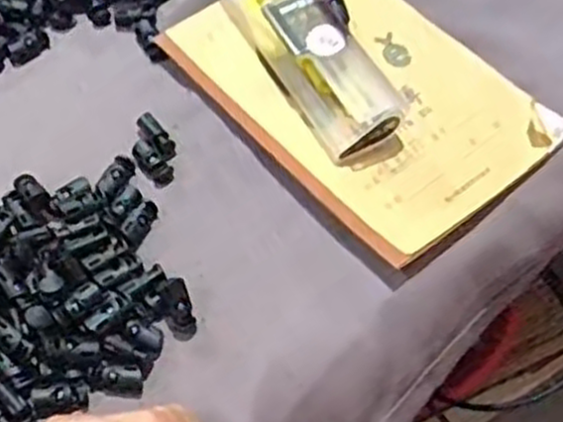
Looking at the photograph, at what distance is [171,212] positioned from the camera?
0.429 metres

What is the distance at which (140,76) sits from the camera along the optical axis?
47.6 centimetres

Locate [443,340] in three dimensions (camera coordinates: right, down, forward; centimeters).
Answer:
(9.3, 7.6, 44.8)

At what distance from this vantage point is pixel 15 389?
0.352m

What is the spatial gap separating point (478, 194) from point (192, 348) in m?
0.181

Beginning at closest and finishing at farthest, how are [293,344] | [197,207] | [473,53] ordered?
1. [293,344]
2. [197,207]
3. [473,53]

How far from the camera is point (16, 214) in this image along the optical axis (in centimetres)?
40.1

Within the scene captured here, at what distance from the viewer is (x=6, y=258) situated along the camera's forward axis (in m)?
0.382

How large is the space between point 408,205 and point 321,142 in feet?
0.202

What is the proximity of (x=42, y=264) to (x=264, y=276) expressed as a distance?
12.0cm

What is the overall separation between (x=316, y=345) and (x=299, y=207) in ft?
0.271

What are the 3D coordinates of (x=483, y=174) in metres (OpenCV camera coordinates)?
(0.112, -0.019, 0.448)

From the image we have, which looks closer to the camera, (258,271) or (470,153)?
(258,271)

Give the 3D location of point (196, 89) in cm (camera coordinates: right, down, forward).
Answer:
(-5.2, -7.3, 46.5)

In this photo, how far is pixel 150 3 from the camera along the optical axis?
50.0cm

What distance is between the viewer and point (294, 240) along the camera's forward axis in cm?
42.7

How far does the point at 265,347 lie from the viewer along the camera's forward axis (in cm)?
39.0

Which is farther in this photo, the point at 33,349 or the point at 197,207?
the point at 197,207

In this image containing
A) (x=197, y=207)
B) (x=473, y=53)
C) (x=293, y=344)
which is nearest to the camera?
(x=293, y=344)

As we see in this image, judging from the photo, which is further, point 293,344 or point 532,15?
point 532,15

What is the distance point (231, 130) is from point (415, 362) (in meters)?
0.172

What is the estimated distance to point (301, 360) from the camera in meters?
0.392

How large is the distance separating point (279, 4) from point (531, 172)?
17.4cm
